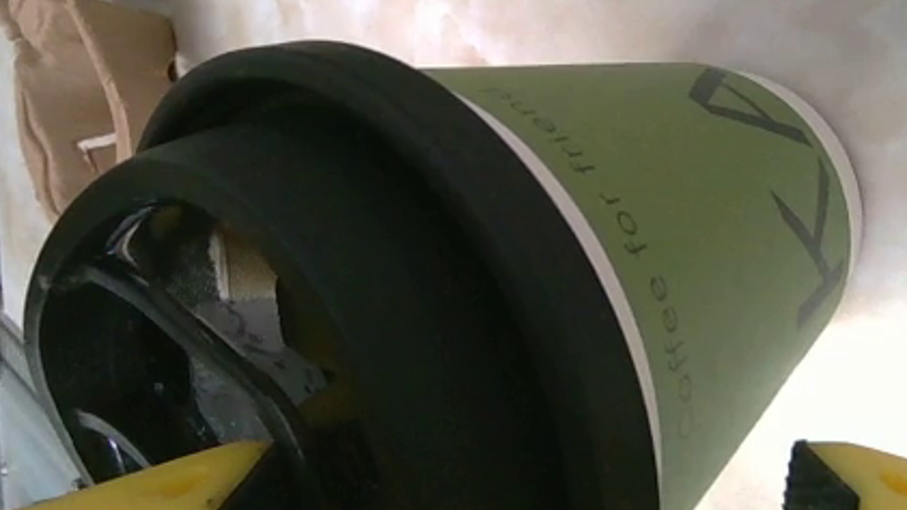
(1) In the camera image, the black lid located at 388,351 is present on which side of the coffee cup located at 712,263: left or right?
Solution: left
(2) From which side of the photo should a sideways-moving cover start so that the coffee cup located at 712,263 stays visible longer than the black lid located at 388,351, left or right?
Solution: left
